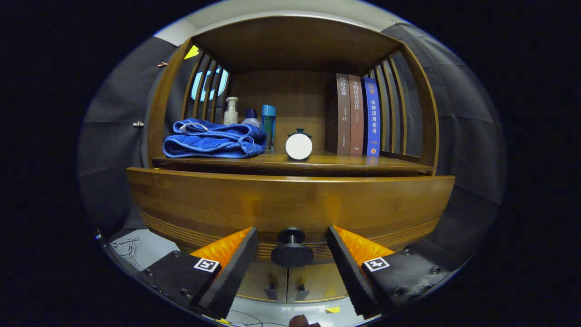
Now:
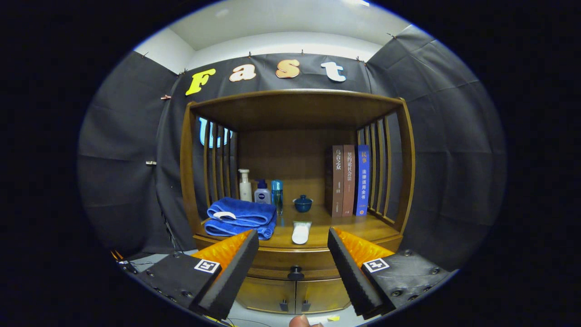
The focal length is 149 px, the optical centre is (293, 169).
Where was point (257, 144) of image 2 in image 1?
[250, 83]
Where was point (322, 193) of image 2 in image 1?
[323, 134]
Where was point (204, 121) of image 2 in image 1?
[198, 79]
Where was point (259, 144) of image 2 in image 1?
[253, 83]
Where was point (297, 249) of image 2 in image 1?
[294, 166]
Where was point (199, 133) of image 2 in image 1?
[191, 91]
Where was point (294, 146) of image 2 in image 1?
[292, 85]
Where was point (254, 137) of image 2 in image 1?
[248, 77]
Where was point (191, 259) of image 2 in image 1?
on the gripper
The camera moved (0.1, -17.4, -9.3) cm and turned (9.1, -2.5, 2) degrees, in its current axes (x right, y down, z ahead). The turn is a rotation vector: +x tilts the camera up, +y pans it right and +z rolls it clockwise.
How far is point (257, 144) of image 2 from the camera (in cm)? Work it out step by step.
Same point in image 1: (250, 83)
Lens distortion: too large to triangulate
Estimated depth ≈ 62.7 cm
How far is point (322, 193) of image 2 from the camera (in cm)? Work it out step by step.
Same point in image 1: (323, 134)
Lens distortion: too large to triangulate
Estimated depth ≈ 62.2 cm
